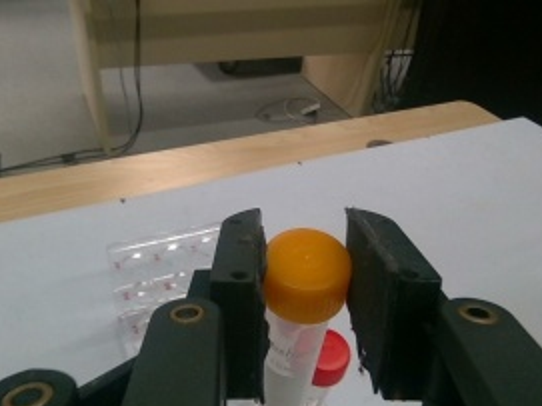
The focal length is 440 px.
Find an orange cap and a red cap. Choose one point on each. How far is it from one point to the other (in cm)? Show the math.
Orange cap: at (309, 269), depth ≈ 9.9 cm
Red cap: at (335, 355), depth ≈ 16.6 cm
Difference across the image ≈ 4.1 cm
Depth difference = 16.6 - 9.9 = 6.7 cm
Distance = √(difference across the image² + depth difference²) = √(4.1² + 6.7²) = 7.9 cm
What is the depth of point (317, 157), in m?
0.546
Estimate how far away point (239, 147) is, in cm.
54.6
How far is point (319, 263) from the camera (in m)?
0.100
